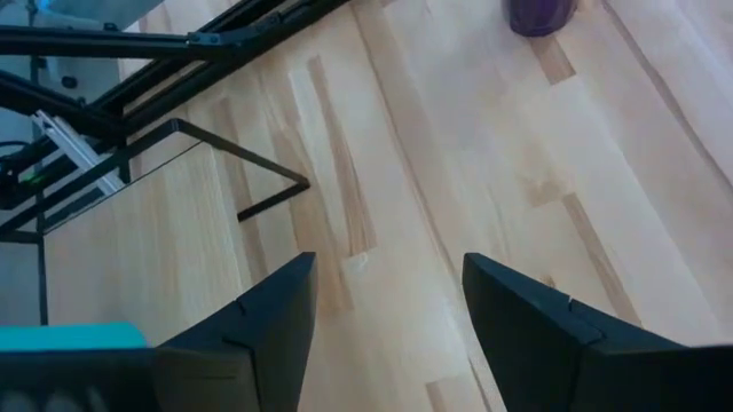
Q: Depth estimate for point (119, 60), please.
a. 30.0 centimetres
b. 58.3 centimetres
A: b
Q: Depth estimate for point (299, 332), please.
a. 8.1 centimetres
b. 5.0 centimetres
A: a
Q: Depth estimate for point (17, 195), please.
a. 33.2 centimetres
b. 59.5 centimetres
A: b
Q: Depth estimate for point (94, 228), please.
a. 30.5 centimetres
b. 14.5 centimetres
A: a
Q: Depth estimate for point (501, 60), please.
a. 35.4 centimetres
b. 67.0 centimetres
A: a
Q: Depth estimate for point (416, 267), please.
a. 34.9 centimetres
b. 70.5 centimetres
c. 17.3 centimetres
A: a
